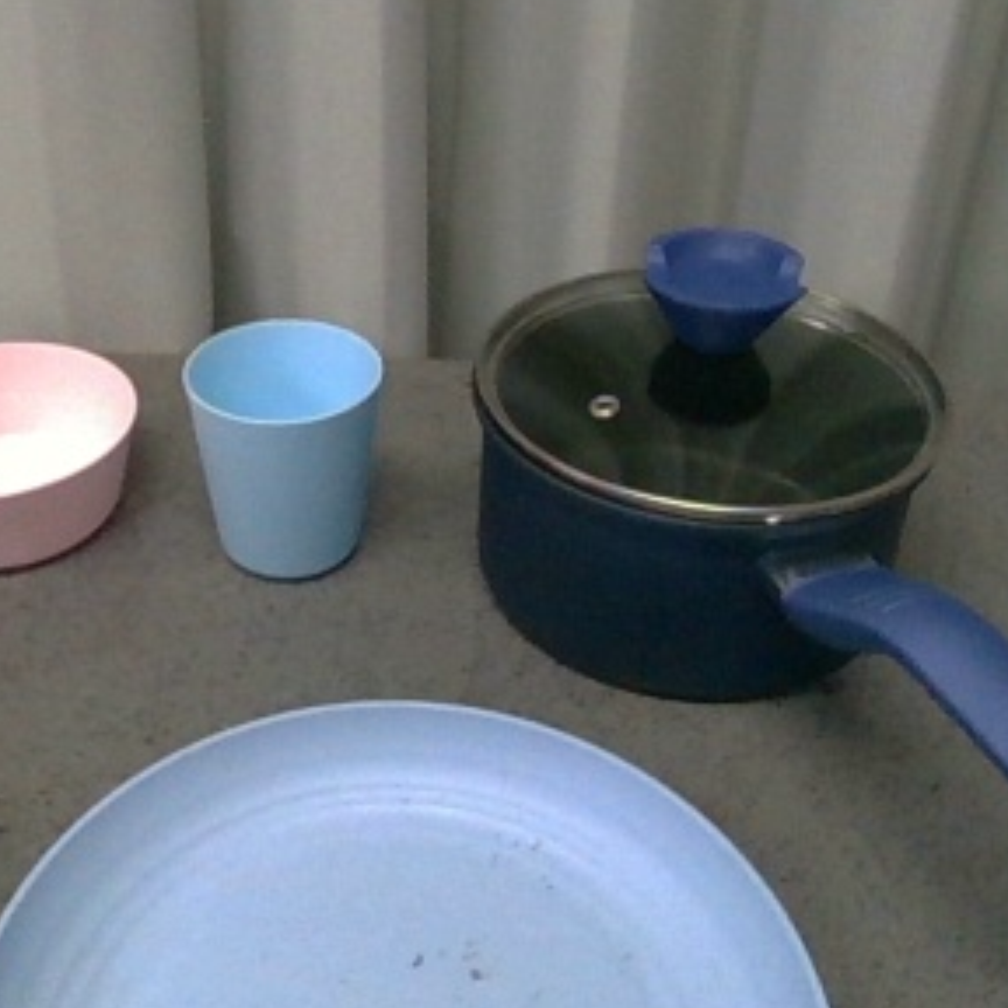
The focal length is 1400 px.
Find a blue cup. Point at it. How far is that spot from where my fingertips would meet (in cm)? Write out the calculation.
Where the fingertips would meet: at (478, 686), depth ≈ 10.0 cm
Blue cup: at (285, 393), depth ≈ 58.4 cm
Forward = object depth - fingertip depth = 58.4 - 10.0 = 48.4 cm
Right of the fingertips ≈ -4.3 cm
Down from the fingertips ≈ -1.4 cm
Distance = √(forward² + right² + down²) = √(48.4² + (-4.3)² + (-1.4)²) = 48.6 cm
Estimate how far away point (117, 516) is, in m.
0.599
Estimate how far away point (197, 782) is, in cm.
43.7
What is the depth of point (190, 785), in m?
0.435
